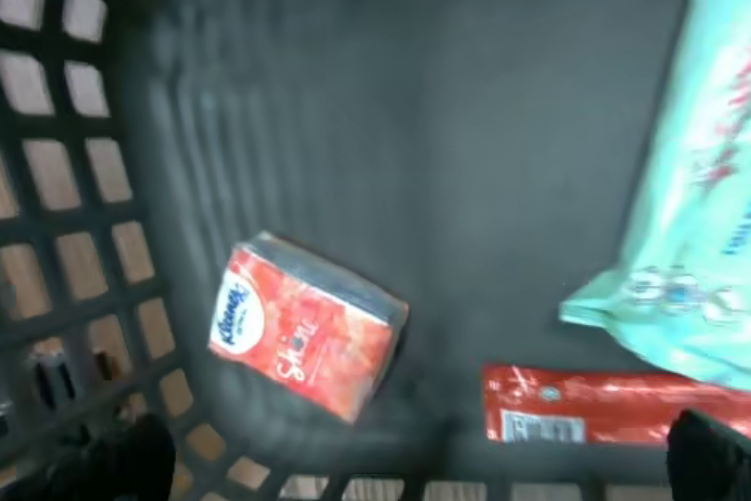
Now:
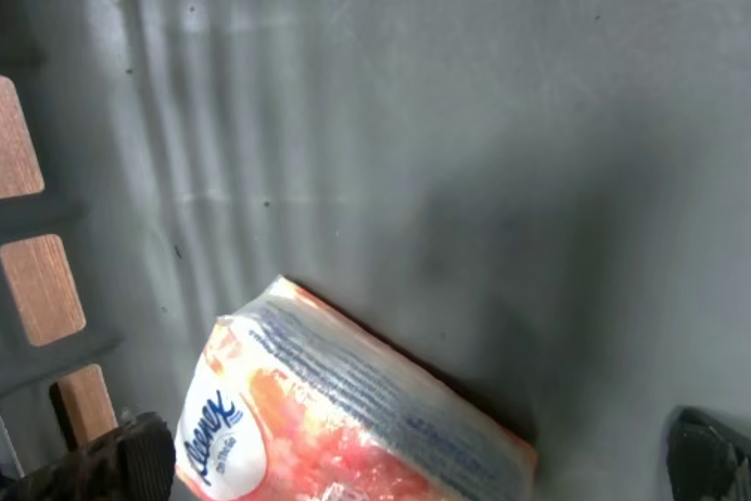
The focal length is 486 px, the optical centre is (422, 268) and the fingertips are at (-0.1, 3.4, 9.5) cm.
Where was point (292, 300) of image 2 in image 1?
[270, 240]
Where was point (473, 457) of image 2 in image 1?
[368, 297]
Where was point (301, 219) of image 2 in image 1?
[274, 207]
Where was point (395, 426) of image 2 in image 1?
[327, 285]
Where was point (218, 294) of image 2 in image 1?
[226, 253]
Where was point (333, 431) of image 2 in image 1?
[297, 290]
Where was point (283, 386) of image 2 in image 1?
[270, 272]
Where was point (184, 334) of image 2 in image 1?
[207, 282]
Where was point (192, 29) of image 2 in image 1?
[207, 107]
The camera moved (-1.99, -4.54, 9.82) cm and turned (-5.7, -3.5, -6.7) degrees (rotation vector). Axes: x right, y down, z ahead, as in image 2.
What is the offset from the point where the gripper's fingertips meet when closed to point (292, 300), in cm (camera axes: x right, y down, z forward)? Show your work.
Same point in image 1: (270, 240)
Lens distortion: small
Corrected for the turn = (270, 240) rotated by (5.7, 3.5, 6.7) degrees = (307, 176)
Shift in y = 176 - 300 = -124 px
Pixels from centre = 176 - 268 = -92 px
Depth = (focal length * move down - pixels from centre * move ahead) / shift = (486 * (-4.54) - (-92) * 9.82) / (-124) = (-2206.44 - (-903.44)) / (-124) = -1303 / (-124) = 10.5 cm
Right of the camera = (x - centre x) * depth / focal length = (292 - 422) * 10.5 / 486 = -2.8 cm
Down from the camera = (y - centre y) * depth / focal length = (300 - 268) * 10.5 / 486 = 0.7 cm
Offset = (right, down, depth) - fingertips = (-2.8, 0.7, 10.5) - (-0.1, 3.4, 9.5) = (-2.7, -2.7, 1.0) cm
Between the fingers? no
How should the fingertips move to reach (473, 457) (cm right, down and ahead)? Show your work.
Same point in image 1: (368, 297)
Lens distortion: small
Corrected for the turn = (368, 297) rotated by (5.7, 3.5, 6.7) degrees = (398, 244)
Shift in y = 244 - 457 = -213 px
Pixels from centre = 244 - 268 = -24 px
Depth = (focal length * move down - pixels from centre * move ahead) / shift = (486 * (-4.54) - (-24) * 9.82) / (-213) = (-2206.44 - (-235.68)) / (-213) = -1970.76 / (-213) = 9.3 cm
Right of the camera = (x - centre x) * depth / focal length = (473 - 422) * 9.3 / 486 = 1.0 cm
Down from the camera = (y - centre y) * depth / focal length = (457 - 268) * 9.3 / 486 = 3.6 cm
Offset = (right, down, depth) - fingertips = (1.0, 3.6, 9.3) - (-0.1, 3.4, 9.5) = (1.1, 0.2, -0.2) cm
Between the fingers? yes
